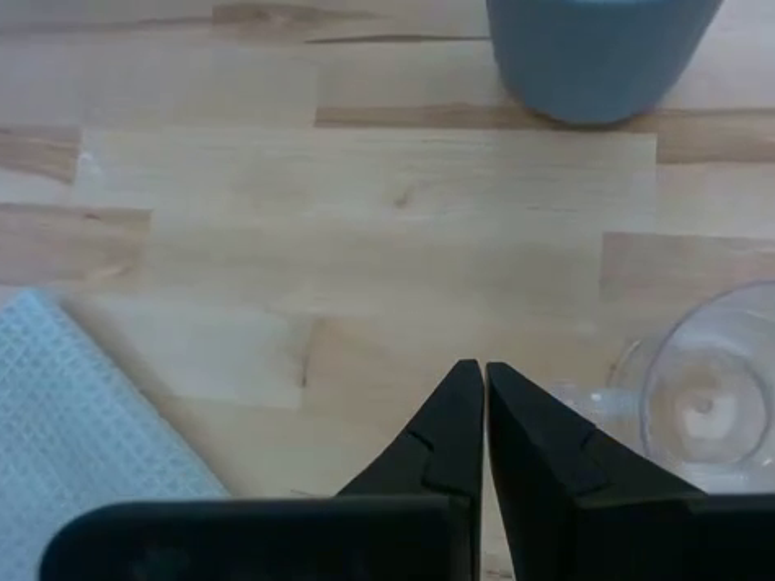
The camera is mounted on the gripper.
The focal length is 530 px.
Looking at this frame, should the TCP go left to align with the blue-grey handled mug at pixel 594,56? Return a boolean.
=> False
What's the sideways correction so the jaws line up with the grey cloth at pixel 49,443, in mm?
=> left by 184
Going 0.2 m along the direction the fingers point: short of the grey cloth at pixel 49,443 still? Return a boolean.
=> False
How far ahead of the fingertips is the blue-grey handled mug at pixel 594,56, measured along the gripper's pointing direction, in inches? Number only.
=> 3.5
